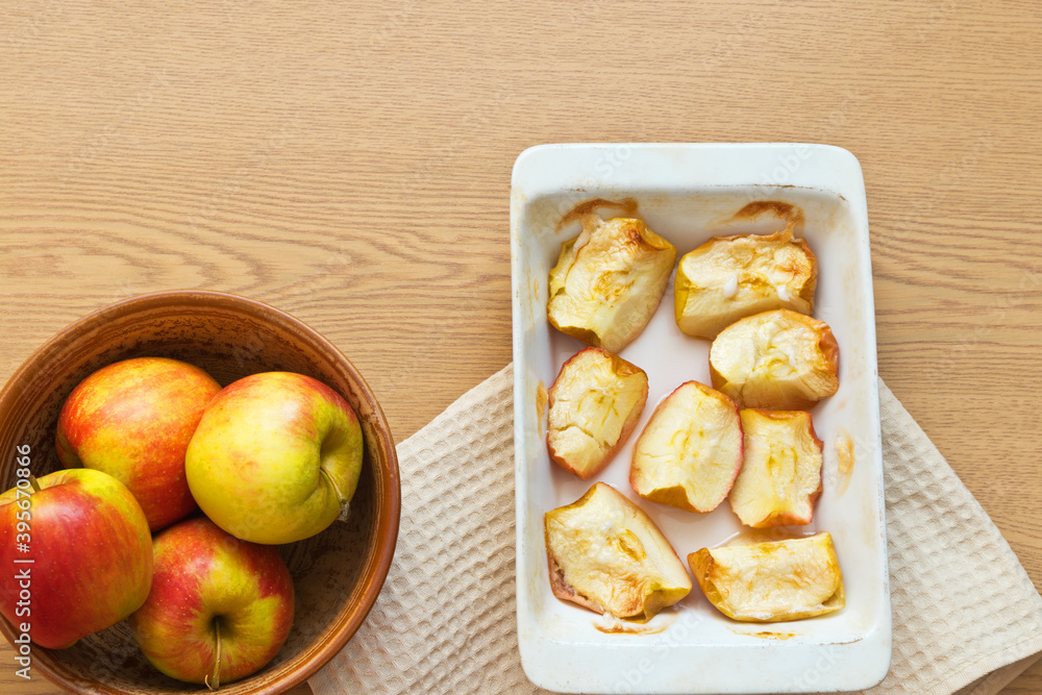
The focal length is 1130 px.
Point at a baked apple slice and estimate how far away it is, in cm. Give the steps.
Position in the image: (771, 578)
Opposite edges: (696, 578), (842, 578)
Size in pixels = 842 - 696 = 146 px
True size ~ 6.9 cm
Distance from the camera = focal length * true size / size in pixels = 1130 * 6.9 / 146 = 53.4 cm
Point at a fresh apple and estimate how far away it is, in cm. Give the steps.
Position in the image: (275, 457)
Opposite edges: (200, 505), (350, 407)
Size in pixels = sqrt((350 - 200)**2 + (505 - 407)**2) = 179 px
True size ~ 7.2 cm
Distance from the camera = focal length * true size / size in pixels = 1130 * 7.2 / 179 = 45.5 cm
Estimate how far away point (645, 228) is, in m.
0.554
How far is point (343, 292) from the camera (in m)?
0.579
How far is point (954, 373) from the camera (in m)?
0.590
